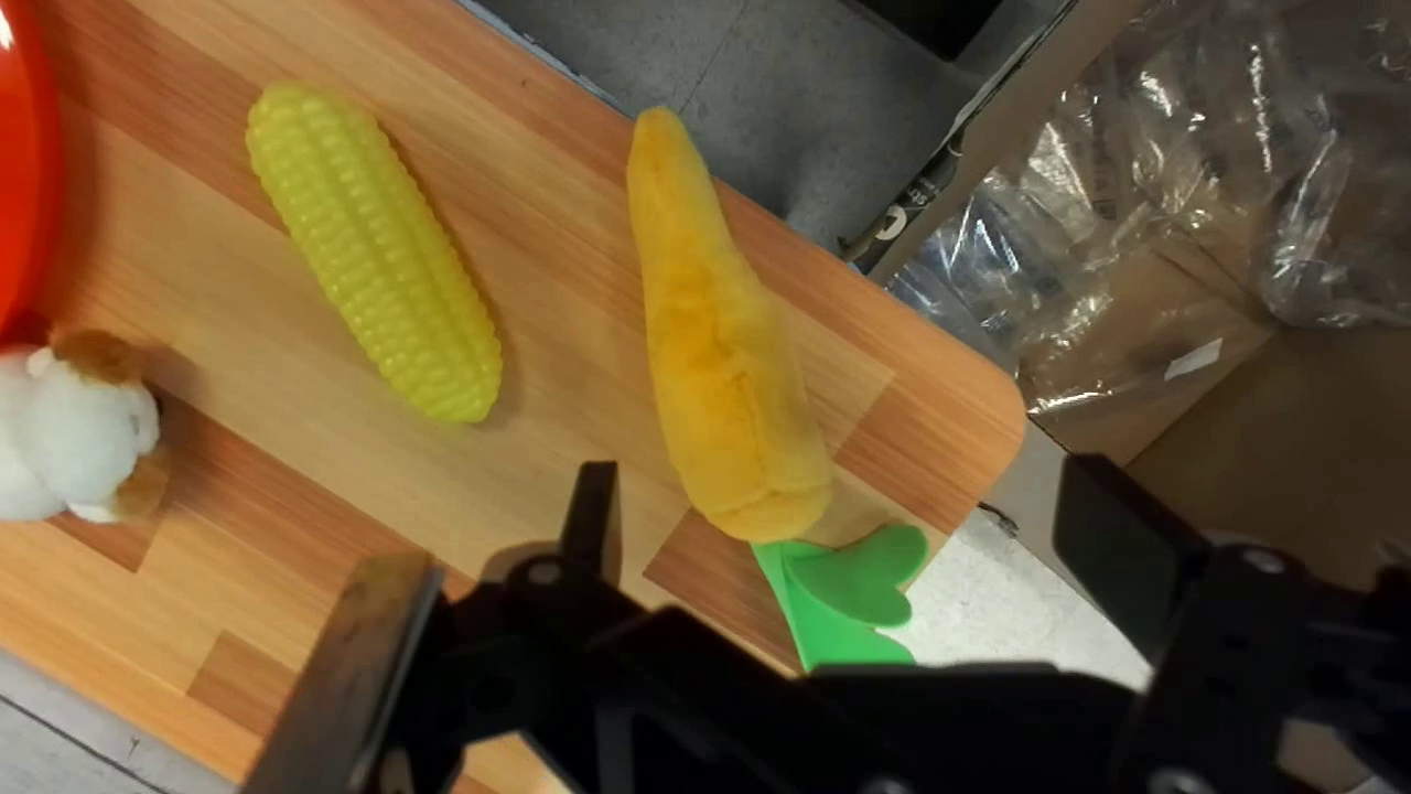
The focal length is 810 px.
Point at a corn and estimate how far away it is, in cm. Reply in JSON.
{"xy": [349, 202], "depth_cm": 18.9}
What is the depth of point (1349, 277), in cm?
68.0
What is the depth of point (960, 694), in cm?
8.8
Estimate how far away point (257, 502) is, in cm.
24.2
